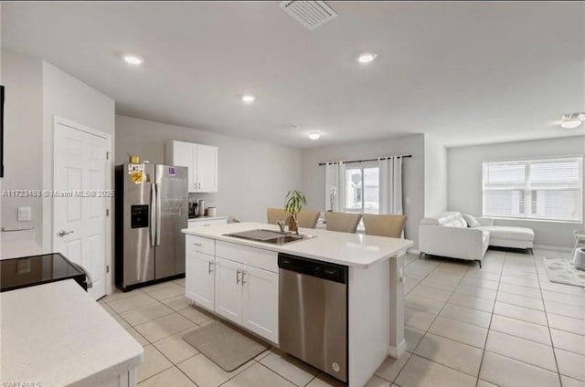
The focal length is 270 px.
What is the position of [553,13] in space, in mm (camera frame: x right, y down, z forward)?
(1774, -1227, 1815)

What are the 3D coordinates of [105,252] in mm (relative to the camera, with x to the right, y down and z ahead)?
(-2415, 762, 3449)

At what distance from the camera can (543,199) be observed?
6277 mm

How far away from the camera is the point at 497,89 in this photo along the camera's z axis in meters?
3.18

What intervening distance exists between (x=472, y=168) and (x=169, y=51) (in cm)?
747

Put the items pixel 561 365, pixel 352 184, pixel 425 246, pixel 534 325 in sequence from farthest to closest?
pixel 352 184, pixel 425 246, pixel 534 325, pixel 561 365

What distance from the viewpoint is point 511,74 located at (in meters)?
2.76

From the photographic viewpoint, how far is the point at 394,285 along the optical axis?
222cm

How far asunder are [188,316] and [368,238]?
2.10 meters

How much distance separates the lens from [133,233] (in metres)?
3.66

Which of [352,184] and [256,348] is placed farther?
[352,184]

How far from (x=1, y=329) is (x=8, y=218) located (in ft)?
7.04

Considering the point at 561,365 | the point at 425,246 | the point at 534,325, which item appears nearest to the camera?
the point at 561,365

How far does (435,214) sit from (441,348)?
14.7 ft

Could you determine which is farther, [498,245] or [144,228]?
[498,245]

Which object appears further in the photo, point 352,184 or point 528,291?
point 352,184

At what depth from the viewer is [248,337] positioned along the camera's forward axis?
98.2 inches

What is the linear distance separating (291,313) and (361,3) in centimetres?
223

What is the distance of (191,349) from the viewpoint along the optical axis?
2303mm

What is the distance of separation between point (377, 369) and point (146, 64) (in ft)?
10.9

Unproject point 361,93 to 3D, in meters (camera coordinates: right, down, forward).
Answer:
(0.86, -1.24, 3.31)

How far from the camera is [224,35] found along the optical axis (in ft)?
6.80

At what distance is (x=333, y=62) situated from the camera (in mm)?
2514
